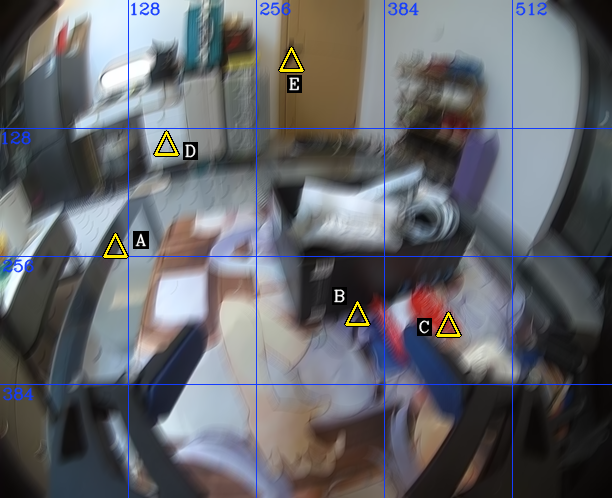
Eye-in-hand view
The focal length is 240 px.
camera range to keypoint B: 204mm.
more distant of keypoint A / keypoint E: Keypoint E.
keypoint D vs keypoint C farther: Keypoint D.
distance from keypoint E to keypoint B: 2450mm.
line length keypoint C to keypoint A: 416mm.
